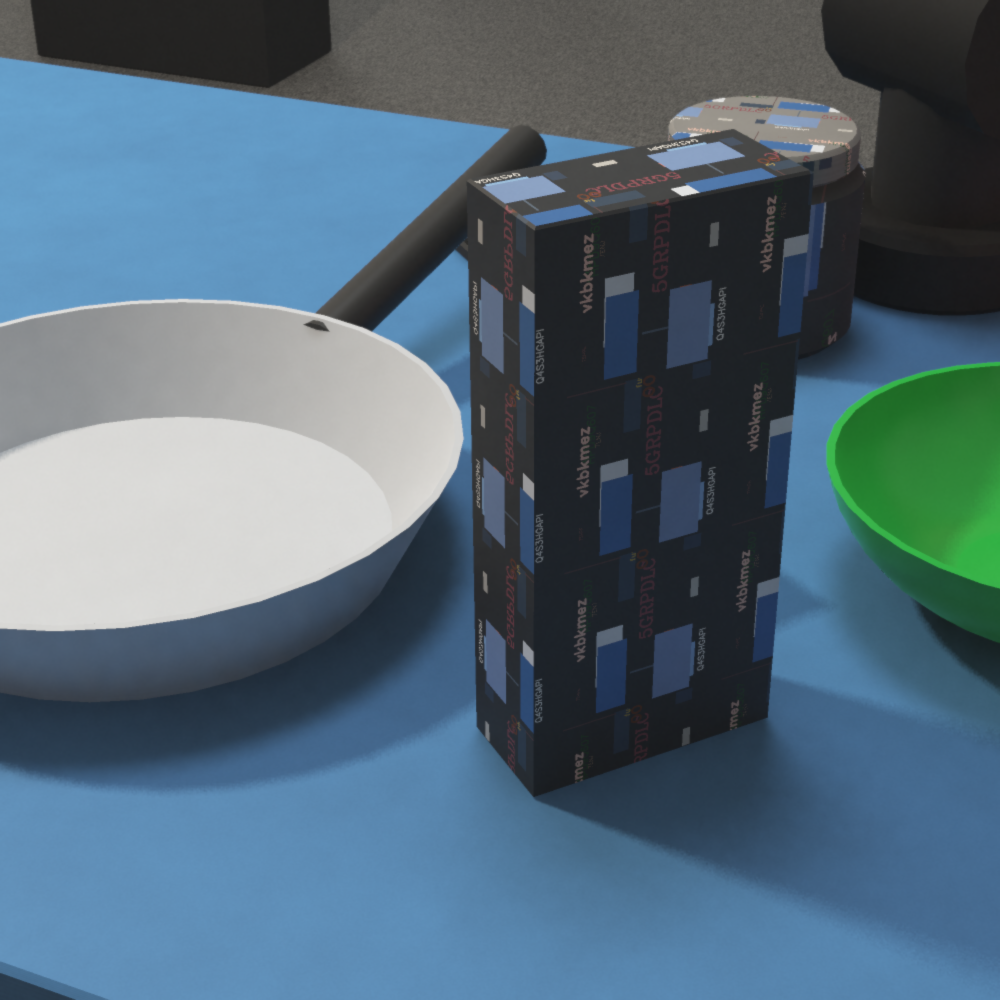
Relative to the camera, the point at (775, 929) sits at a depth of 50.4 centimetres.
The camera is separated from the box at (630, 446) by 50.5 centimetres.
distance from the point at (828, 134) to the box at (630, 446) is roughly 32.2 centimetres
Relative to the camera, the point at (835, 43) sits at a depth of 84.4 centimetres.
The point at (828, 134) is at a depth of 77.6 centimetres.
